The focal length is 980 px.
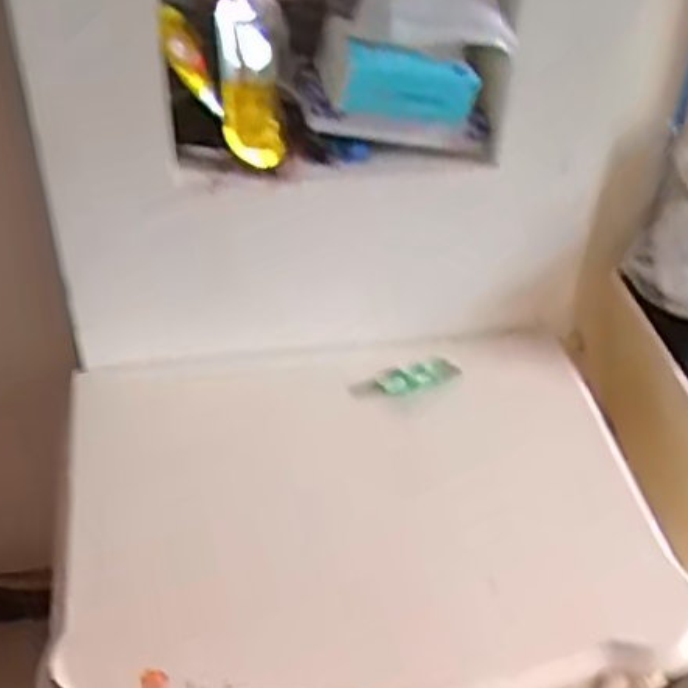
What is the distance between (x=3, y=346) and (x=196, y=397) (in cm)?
23.1

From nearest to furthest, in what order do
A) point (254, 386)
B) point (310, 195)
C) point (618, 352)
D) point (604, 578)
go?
1. point (604, 578)
2. point (310, 195)
3. point (254, 386)
4. point (618, 352)

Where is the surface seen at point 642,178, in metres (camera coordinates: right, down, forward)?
(0.308, -0.170, 1.036)

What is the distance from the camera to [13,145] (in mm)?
759

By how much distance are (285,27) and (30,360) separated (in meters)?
0.47

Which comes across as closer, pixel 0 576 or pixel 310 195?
pixel 310 195

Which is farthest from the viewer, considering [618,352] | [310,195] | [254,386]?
[618,352]

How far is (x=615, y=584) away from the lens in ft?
2.71

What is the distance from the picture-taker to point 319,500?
102.0 centimetres

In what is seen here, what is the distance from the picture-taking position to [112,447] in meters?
1.03

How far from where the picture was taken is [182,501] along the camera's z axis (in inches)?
40.90

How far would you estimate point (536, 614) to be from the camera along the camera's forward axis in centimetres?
82.7

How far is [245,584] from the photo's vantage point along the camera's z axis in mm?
1049

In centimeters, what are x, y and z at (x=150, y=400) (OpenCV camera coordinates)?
(-20.2, 6.0, 101.8)

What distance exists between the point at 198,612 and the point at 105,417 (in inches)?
9.12

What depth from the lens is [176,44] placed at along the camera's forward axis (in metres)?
0.81

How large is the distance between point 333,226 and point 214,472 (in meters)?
0.29

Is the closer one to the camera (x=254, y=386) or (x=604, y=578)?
(x=604, y=578)

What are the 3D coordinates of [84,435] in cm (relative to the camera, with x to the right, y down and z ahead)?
(-27.6, 9.7, 103.3)

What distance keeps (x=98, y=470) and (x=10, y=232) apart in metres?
0.28

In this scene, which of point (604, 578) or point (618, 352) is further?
point (618, 352)

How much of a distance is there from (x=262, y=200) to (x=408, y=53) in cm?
18.2

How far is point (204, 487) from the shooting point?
1040mm
